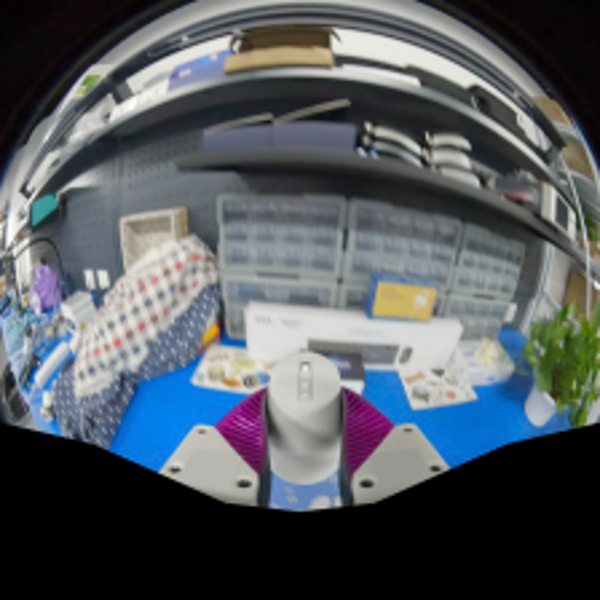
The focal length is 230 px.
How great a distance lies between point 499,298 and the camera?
1.648ft

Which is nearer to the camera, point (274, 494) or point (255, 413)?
point (255, 413)

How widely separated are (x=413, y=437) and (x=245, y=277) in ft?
1.686

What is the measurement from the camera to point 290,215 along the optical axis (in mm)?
477

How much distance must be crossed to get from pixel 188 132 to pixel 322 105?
0.478m

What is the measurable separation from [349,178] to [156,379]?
0.707m

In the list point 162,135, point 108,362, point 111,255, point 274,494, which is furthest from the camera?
point 111,255

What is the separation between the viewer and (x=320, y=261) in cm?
51.8

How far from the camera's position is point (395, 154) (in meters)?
0.364

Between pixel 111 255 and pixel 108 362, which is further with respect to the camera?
pixel 111 255

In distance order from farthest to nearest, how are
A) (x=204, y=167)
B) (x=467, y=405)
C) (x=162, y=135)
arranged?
1. (x=162, y=135)
2. (x=467, y=405)
3. (x=204, y=167)

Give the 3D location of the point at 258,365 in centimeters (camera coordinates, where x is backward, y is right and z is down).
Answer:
(-54.5, -10.2, 16.0)

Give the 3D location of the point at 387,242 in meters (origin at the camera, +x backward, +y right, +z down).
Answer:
(-0.480, 0.189, -0.125)

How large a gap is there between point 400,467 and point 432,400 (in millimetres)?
492

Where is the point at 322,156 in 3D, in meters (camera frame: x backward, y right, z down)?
(-0.295, 0.032, -0.208)

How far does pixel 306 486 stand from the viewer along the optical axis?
277 mm

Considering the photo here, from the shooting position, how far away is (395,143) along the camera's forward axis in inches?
13.94

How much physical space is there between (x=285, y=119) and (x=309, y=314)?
0.404 meters

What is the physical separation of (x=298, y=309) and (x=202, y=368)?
273mm

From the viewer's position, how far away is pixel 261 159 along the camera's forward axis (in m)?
0.304

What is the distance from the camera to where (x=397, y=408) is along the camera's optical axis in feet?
1.414

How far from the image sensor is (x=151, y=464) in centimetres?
25.9

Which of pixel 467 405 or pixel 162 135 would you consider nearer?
pixel 467 405
